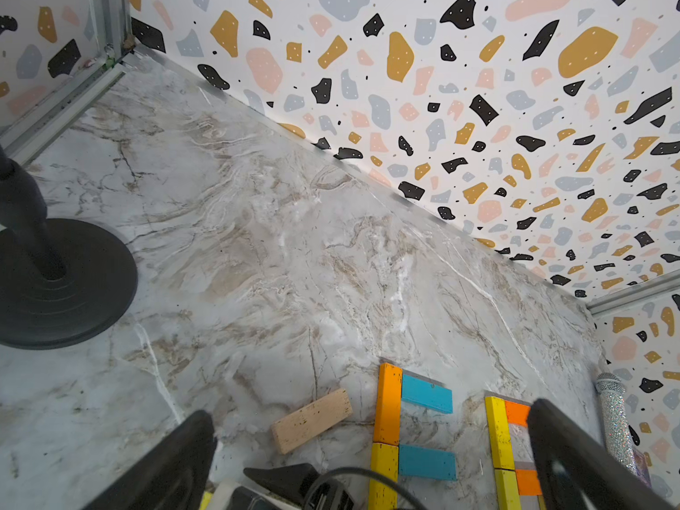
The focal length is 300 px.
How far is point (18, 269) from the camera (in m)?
0.252
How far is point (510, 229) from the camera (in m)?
0.686
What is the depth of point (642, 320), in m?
0.776
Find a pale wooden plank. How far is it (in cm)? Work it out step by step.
Location: (311, 418)
Edges: (273, 441), (349, 400)
Size in the image = √((349 - 273)² + (441 - 400)²) = 86 px
Real size ≈ 9.1 cm
Distance from the camera = focal length · real size / size in the image = 300 · 9.1 / 86 = 31.7 cm
